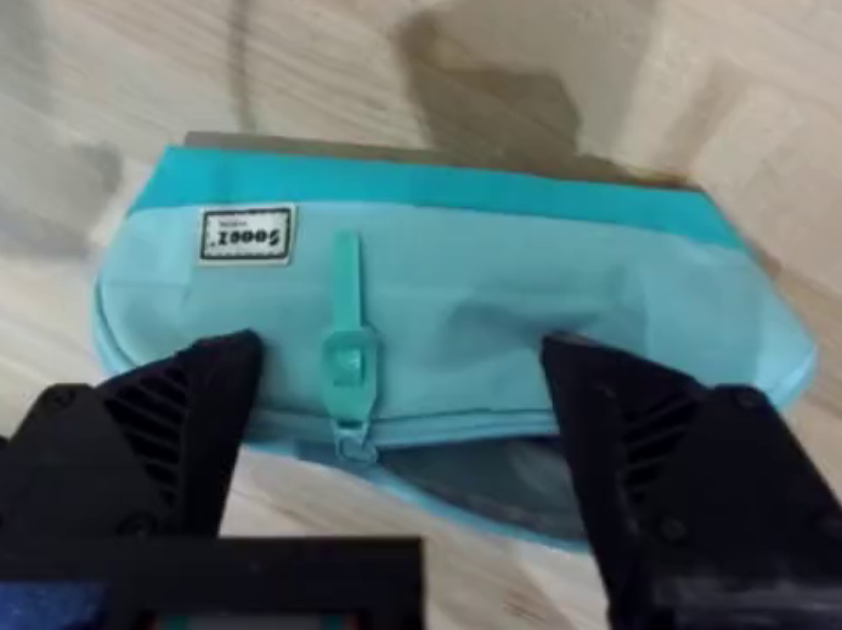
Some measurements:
The width across the small white label seen at <246, 232> works out to 0.02 m.
From the viewpoint of this photo, the small white label seen at <246, 232> is 0.22 m away.
The Euclidean distance from the light-blue bag seen at <399, 270> to the small white label seen at <246, 232> measures 0.06 m.
